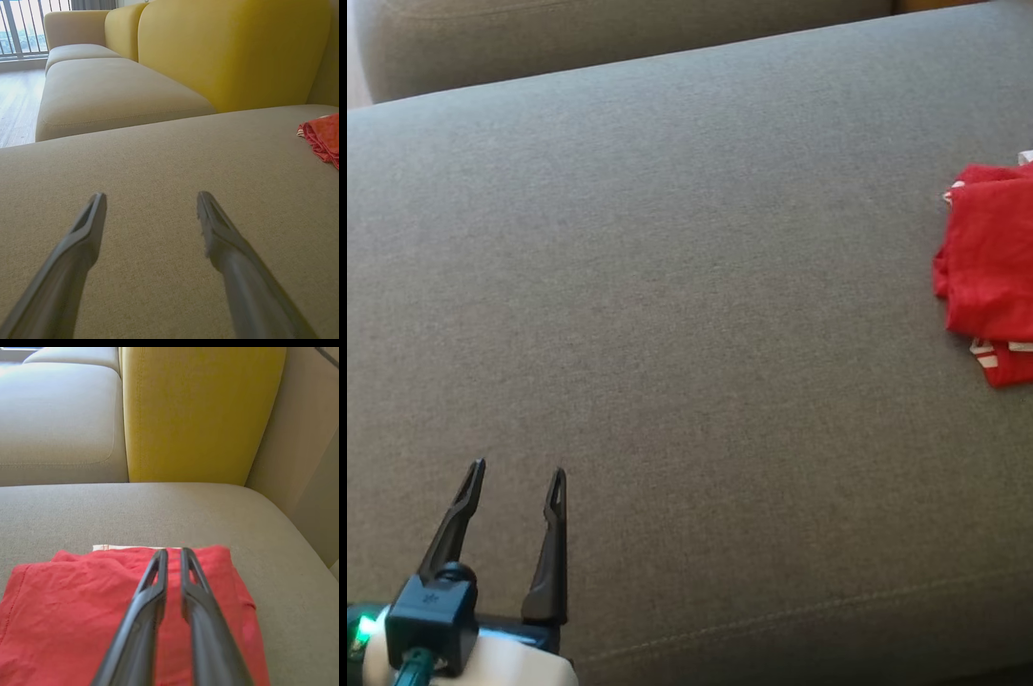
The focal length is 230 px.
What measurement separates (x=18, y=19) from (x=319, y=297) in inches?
165.46

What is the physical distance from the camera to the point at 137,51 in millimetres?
1576

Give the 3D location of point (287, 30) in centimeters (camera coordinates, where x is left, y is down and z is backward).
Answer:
(-33.3, -39.6, -68.4)

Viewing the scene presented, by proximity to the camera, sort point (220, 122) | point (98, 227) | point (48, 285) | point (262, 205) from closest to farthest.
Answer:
point (48, 285) < point (98, 227) < point (262, 205) < point (220, 122)

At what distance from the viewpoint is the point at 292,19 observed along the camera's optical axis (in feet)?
2.211

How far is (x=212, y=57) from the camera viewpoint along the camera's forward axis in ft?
2.681

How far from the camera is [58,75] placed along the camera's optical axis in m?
1.026

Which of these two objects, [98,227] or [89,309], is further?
[89,309]

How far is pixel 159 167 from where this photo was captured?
0.327m

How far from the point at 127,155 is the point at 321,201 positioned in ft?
0.867

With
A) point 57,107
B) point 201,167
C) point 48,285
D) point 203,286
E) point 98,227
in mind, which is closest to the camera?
point 48,285

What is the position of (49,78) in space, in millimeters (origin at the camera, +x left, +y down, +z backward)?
(559, -426, -1043)

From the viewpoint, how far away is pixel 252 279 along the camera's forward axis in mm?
64

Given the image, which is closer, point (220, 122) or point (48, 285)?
point (48, 285)

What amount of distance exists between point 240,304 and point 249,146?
0.353 meters

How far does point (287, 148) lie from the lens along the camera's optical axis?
1.276 ft

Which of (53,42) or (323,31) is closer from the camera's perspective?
(323,31)

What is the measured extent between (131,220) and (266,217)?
0.487ft

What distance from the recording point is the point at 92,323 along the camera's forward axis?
0.162 meters

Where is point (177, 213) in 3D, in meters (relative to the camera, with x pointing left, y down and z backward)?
(-0.009, 0.048, -0.255)

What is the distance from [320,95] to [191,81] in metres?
0.458

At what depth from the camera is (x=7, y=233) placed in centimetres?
21.9

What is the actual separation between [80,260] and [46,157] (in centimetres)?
33.4
